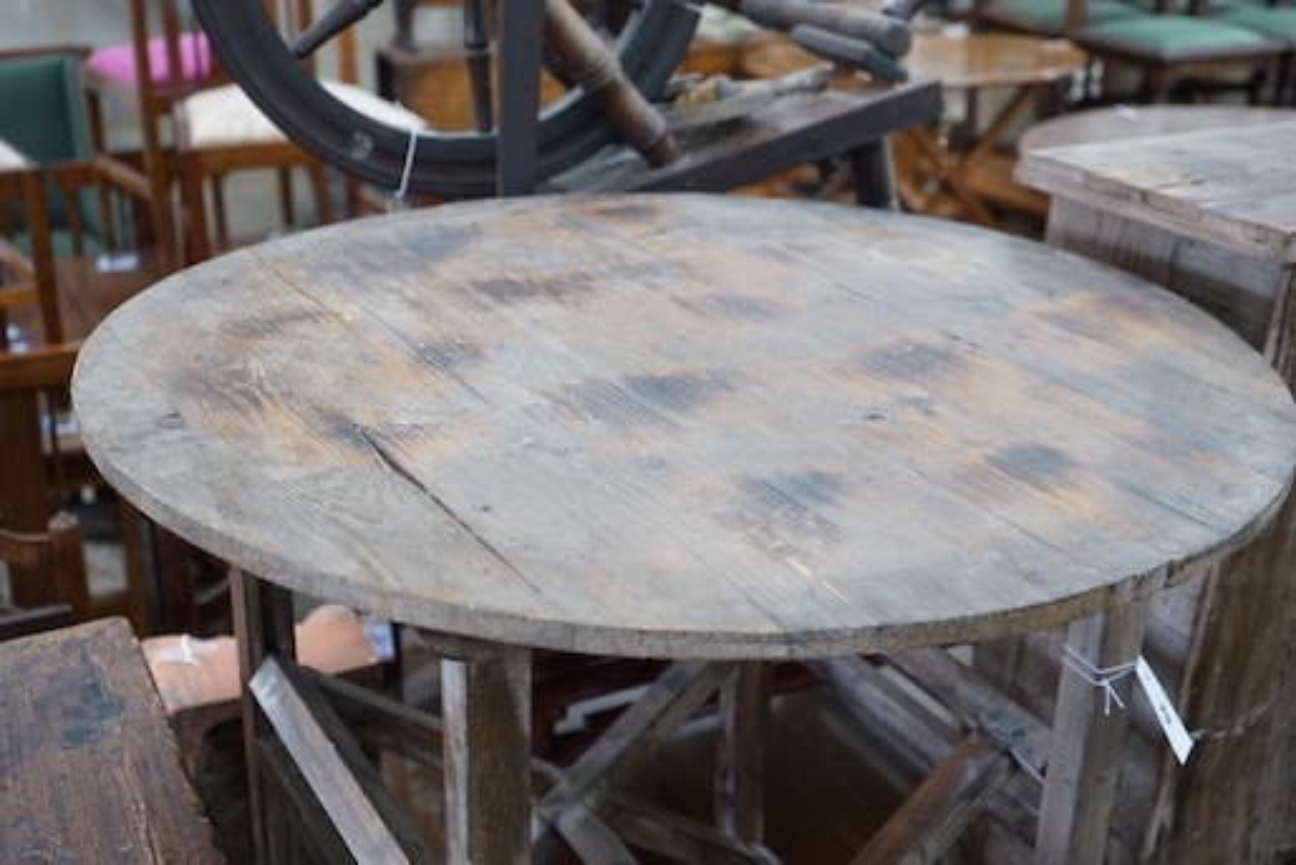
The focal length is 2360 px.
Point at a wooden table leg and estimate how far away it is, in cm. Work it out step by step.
Pixel: (742, 752)
Edges: (737, 838), (747, 664)
Size in the image = sqrt((747 - 737)^2 + (838 - 664)^2) = 174 px
Physical size: about 22.0 cm
Distance from the camera = focal length * physical size / size in the image = 2360 * 22.0 / 174 = 298.4 cm
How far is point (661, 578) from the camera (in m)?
2.091
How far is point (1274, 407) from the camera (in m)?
2.315
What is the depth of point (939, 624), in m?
2.062
